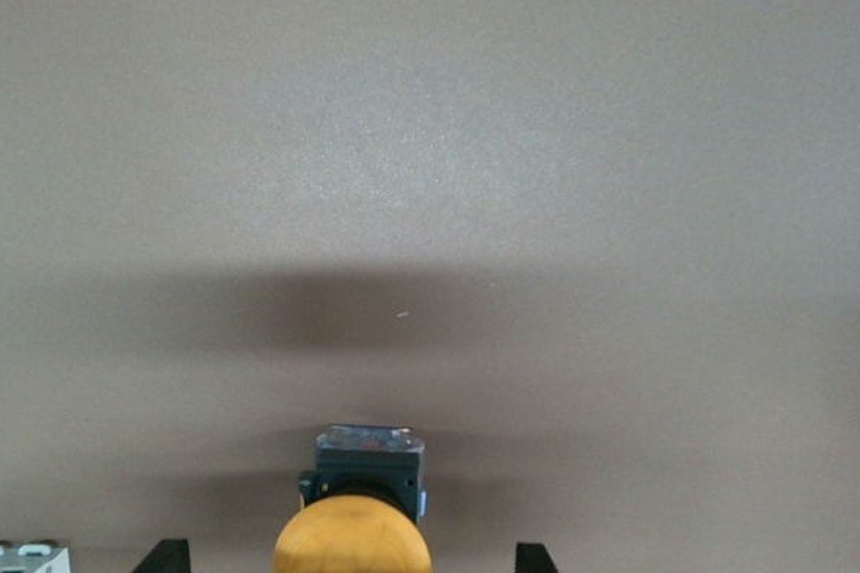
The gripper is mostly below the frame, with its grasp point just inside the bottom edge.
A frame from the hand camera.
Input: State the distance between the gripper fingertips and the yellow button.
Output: 3 centimetres
